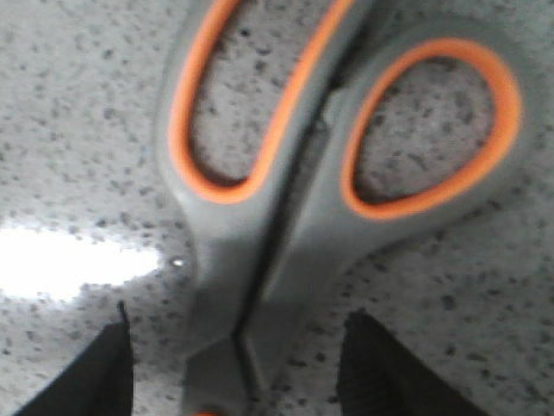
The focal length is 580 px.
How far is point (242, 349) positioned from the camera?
13.5cm

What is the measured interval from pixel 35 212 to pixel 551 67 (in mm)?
125

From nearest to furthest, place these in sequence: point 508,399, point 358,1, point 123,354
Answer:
point 123,354, point 358,1, point 508,399

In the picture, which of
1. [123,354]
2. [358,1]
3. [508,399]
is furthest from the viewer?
[508,399]

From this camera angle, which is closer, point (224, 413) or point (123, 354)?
point (123, 354)

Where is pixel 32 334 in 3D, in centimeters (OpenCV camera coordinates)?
(-6.0, 3.1, 14.1)

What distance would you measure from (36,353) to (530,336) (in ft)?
0.389

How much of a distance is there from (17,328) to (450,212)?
10.6 centimetres

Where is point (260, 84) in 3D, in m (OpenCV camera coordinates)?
(-0.004, -0.029, 0.135)

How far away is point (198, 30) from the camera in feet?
0.407

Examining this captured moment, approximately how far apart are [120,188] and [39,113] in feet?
0.086

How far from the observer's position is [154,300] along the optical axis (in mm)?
141

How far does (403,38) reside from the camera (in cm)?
12.4

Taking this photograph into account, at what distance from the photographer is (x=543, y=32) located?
0.136m

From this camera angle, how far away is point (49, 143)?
13.7cm

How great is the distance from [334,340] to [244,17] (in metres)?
0.079

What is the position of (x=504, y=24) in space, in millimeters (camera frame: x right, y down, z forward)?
(51, -41, 136)

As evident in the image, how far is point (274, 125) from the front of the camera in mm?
126

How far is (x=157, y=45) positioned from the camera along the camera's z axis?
0.135 metres

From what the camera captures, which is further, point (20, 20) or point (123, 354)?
point (20, 20)

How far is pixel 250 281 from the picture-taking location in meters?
0.131

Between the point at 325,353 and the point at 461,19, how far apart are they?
81 mm
